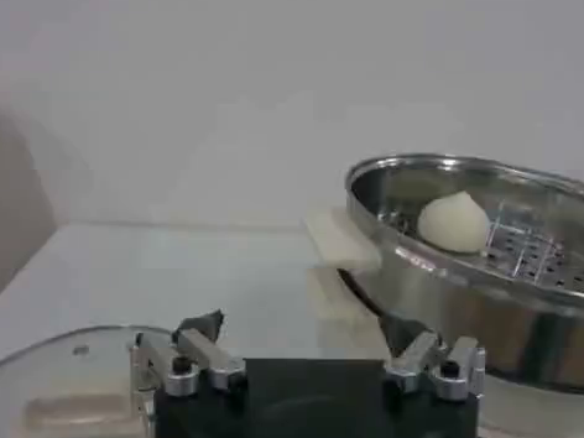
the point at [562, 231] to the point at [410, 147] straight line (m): 0.294
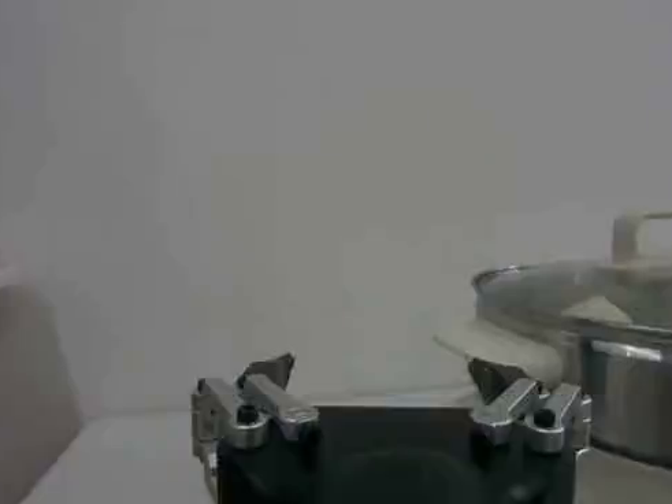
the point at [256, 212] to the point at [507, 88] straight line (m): 0.406
